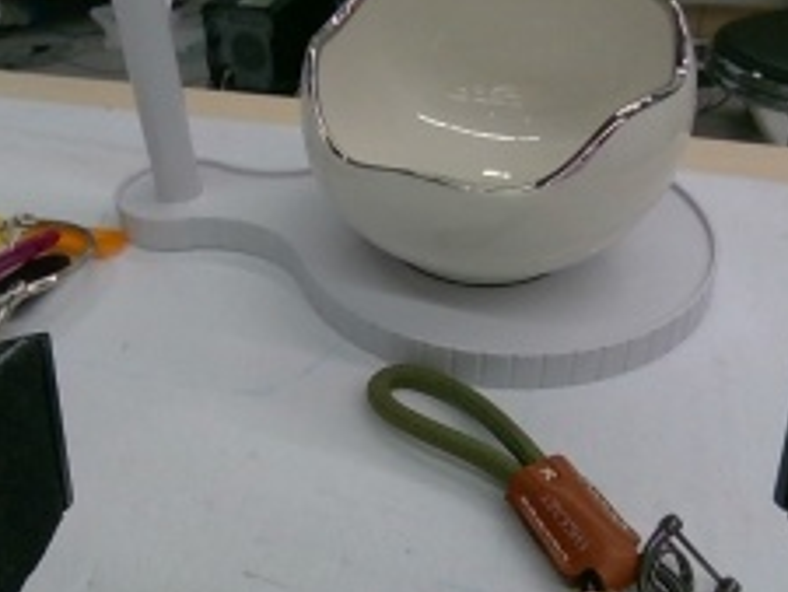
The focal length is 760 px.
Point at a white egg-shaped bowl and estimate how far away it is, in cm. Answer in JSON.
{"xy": [499, 99], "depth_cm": 31.4}
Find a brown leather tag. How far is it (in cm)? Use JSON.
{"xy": [551, 520], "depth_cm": 20.5}
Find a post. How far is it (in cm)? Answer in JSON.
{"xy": [138, 54], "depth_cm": 29.9}
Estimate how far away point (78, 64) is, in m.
2.369
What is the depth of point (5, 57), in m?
2.446
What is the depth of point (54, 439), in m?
0.089
